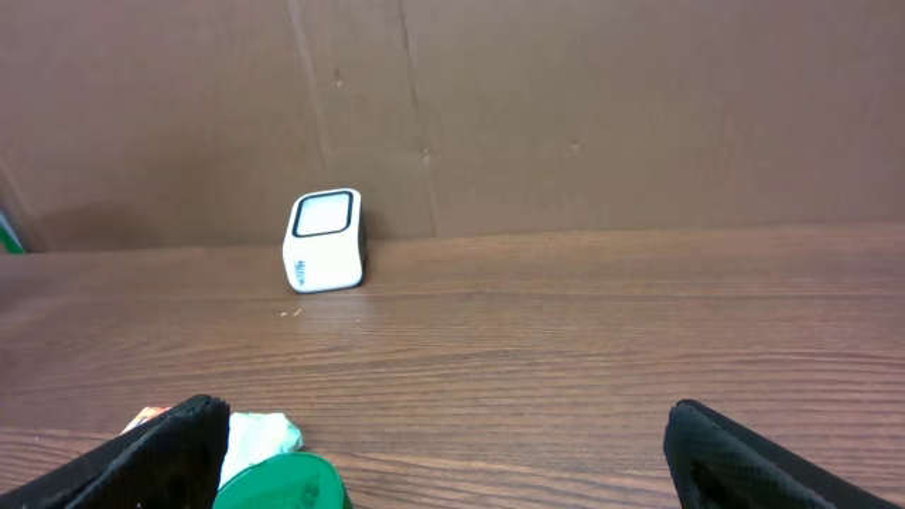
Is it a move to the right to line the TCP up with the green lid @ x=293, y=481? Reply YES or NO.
NO
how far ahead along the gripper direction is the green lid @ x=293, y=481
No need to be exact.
Roughly 7 cm.
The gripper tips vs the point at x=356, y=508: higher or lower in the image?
Higher.
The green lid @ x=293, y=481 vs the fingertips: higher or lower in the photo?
Lower.
